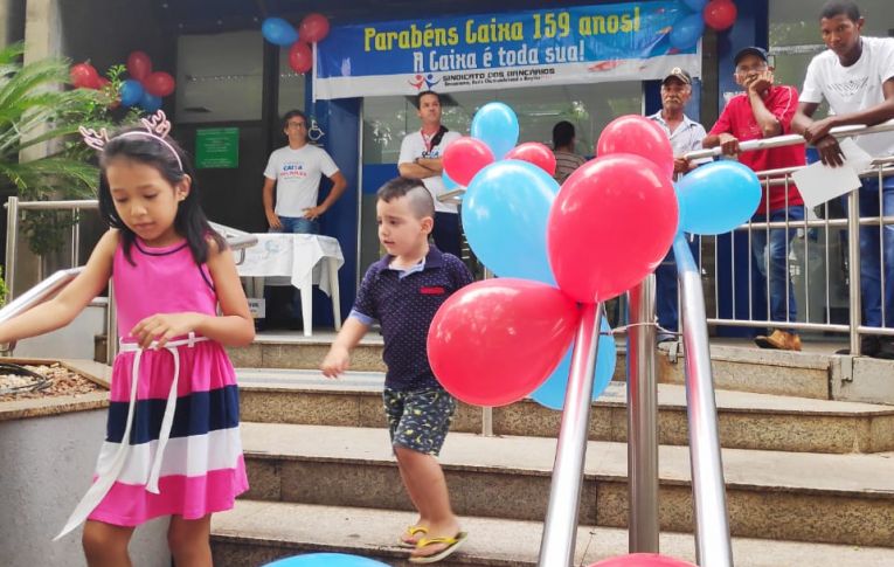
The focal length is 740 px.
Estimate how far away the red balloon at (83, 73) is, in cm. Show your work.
Endpoints: (70, 75), (99, 75)
Actual size ≈ 26.6 cm
Size in pixels = 99 − 70 = 29 px
Distance from the camera = focal length × actual size / size in pixels = 740 × 26.6 / 29 = 678.8 cm
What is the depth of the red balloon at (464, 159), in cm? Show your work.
Endpoints: (447, 176), (484, 142)
Actual size ≈ 21.1 cm
Size in pixels = √((484 − 447)² + (176 − 142)²) = 50 px
Distance from the camera = focal length × actual size / size in pixels = 740 × 21.1 / 50 = 312.3 cm
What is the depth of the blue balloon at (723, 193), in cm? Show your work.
Endpoints: (676, 195), (762, 195)
Actual size ≈ 21.7 cm
Size in pixels = 762 − 676 = 86 px
Distance from the camera = focal length × actual size / size in pixels = 740 × 21.7 / 86 = 186.7 cm
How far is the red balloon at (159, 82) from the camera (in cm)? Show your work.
Endpoints: (143, 84), (175, 84)
Actual size ≈ 32.8 cm
Size in pixels = 175 − 143 = 32 px
Distance from the camera = focal length × actual size / size in pixels = 740 × 32.8 / 32 = 758.5 cm
